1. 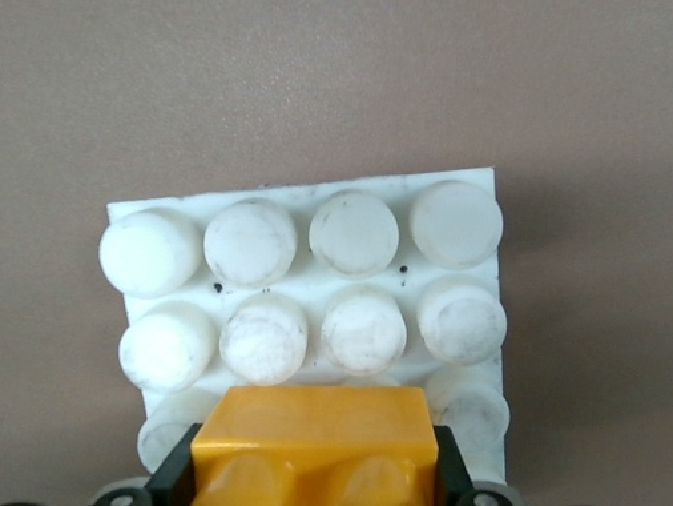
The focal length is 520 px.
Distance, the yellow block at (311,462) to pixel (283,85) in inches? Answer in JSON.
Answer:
{"estimate_in": 4.5}
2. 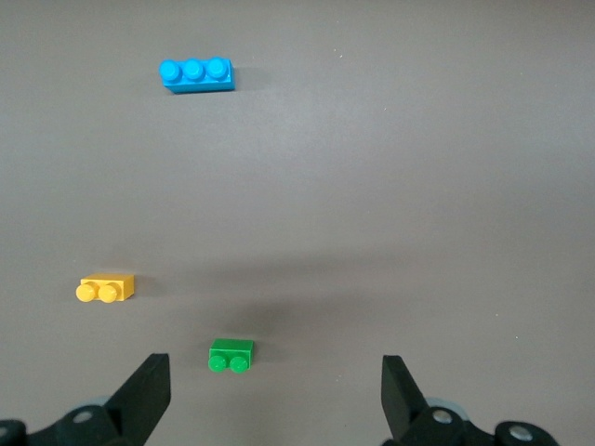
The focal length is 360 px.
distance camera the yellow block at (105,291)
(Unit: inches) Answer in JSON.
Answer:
{"estimate_in": 20.3}
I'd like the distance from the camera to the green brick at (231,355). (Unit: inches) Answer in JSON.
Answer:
{"estimate_in": 21.3}
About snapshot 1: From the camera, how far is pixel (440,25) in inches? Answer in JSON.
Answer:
{"estimate_in": 6.5}
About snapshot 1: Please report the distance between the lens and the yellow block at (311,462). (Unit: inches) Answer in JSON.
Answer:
{"estimate_in": 5.2}
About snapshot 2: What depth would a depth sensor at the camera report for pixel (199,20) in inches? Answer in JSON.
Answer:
{"estimate_in": 20.5}
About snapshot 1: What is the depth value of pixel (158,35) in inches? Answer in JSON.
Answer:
{"estimate_in": 6.5}
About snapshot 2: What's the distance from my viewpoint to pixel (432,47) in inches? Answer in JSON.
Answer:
{"estimate_in": 21.0}
